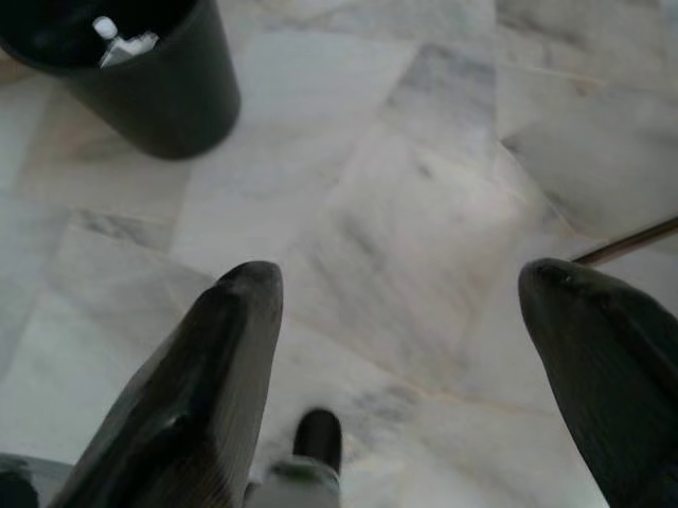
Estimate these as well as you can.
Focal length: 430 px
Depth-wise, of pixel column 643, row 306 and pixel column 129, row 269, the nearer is pixel column 643, row 306.
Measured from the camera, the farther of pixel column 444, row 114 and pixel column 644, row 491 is pixel column 444, row 114.
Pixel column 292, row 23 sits 33.5 inches from the camera.
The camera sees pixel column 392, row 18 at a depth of 33.2 inches.
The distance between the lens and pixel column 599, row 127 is 32.8 inches.
